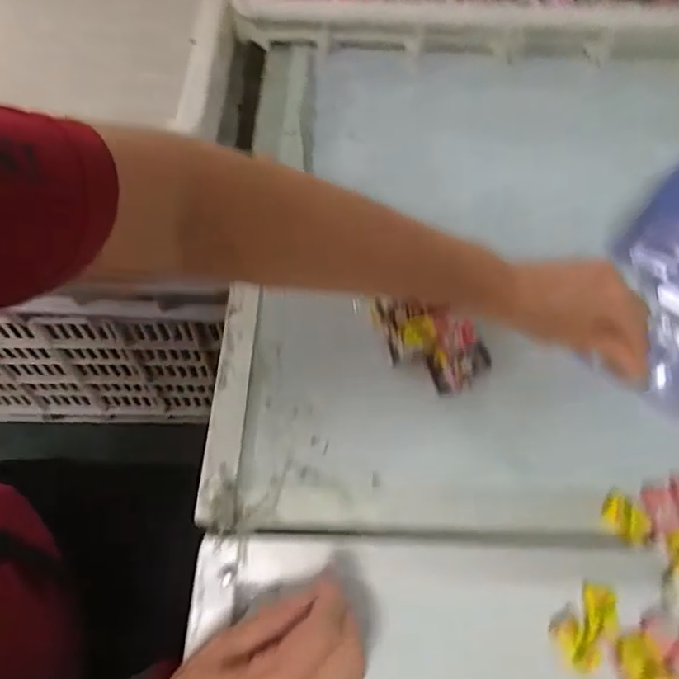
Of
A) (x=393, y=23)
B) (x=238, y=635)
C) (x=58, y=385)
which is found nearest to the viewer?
(x=238, y=635)

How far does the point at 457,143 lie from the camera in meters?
0.637

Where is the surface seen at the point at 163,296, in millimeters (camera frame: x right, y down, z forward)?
(-205, -53, 665)

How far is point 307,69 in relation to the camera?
2.135ft

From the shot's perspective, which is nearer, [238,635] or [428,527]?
[238,635]

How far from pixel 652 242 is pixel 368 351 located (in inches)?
9.04

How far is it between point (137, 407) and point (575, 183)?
0.848 meters

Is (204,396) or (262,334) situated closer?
(262,334)

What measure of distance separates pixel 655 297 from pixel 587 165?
24.0 centimetres

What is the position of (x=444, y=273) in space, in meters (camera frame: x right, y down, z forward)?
(0.065, -0.043, 0.361)

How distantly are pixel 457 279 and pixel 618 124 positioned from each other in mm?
367

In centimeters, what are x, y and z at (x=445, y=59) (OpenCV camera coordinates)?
(12.0, -32.0, 63.5)

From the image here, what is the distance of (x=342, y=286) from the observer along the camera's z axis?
0.354m

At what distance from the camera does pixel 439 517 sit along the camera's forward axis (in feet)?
1.271

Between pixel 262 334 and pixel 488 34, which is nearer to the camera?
pixel 262 334

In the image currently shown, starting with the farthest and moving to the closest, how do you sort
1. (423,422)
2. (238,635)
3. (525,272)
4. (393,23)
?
(393,23) → (423,422) → (525,272) → (238,635)

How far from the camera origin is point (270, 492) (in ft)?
1.287

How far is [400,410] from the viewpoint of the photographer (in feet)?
1.392

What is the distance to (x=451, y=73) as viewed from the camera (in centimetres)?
61.2

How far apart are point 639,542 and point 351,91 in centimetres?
49.7

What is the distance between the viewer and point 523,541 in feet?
1.245

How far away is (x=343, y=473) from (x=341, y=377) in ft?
0.226

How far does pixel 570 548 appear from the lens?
375mm
